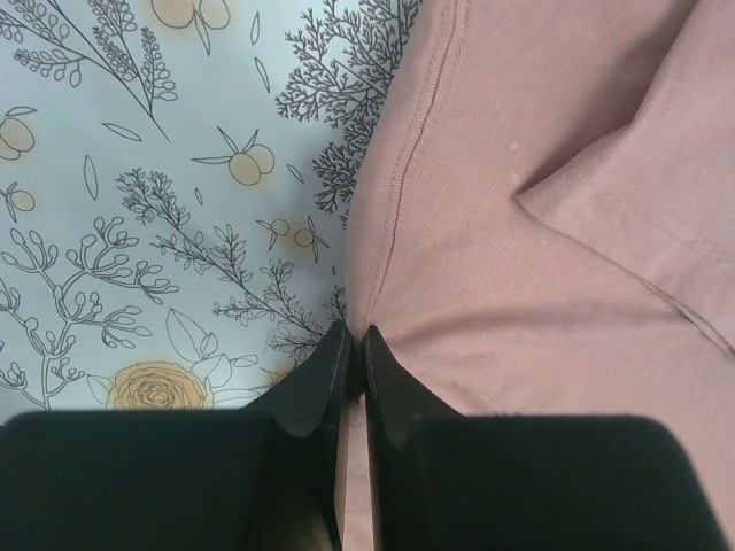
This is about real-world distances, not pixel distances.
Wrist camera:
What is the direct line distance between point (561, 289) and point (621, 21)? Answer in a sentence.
The distance is about 10 centimetres.

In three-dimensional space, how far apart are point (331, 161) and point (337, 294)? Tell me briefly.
~5 centimetres

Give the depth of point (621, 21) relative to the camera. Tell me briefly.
Looks like 14 centimetres.

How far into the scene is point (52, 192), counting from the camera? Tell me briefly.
Somewhere near 14 centimetres.

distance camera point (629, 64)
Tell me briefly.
Close to 14 centimetres.

